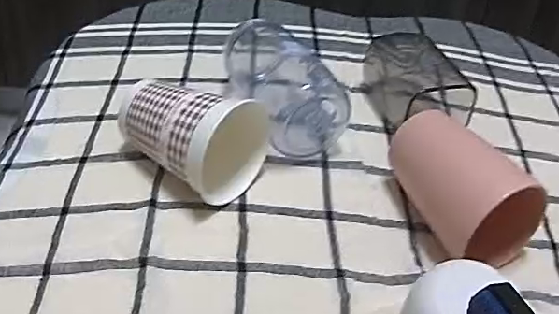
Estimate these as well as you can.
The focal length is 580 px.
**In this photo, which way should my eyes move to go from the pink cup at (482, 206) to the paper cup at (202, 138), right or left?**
left

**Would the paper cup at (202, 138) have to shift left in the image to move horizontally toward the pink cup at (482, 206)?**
no

